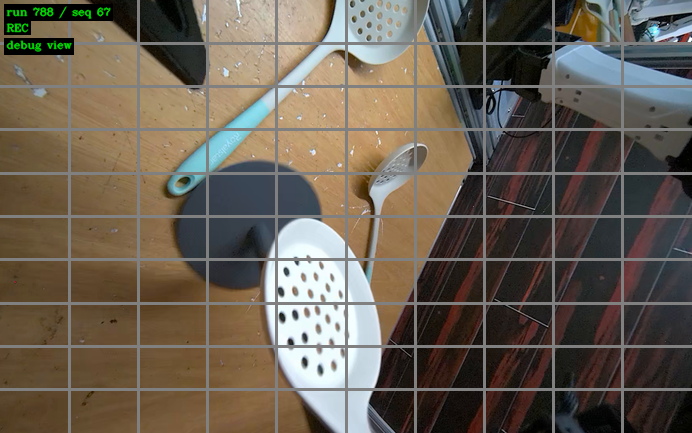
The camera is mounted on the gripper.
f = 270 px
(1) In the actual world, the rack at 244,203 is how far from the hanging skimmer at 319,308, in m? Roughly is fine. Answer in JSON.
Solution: {"result_m": 0.15}
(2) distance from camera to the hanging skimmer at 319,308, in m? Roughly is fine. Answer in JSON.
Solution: {"result_m": 0.17}
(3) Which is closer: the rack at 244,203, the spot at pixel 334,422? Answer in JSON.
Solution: {"result": "spot at pixel 334,422"}
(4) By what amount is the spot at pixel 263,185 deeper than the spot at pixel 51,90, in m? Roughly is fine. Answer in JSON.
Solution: {"result_m": 0.12}
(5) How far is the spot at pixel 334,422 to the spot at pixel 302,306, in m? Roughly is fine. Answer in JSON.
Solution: {"result_m": 0.06}
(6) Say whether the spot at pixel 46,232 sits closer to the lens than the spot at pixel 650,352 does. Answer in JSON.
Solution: {"result": true}
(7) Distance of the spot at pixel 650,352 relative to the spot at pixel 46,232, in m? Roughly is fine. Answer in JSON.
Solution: {"result_m": 0.84}
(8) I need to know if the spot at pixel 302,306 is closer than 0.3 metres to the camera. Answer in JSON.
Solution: {"result": true}
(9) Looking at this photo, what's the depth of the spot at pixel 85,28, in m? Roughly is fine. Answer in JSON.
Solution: {"result_m": 0.17}
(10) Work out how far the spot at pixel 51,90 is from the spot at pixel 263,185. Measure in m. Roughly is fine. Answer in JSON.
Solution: {"result_m": 0.16}
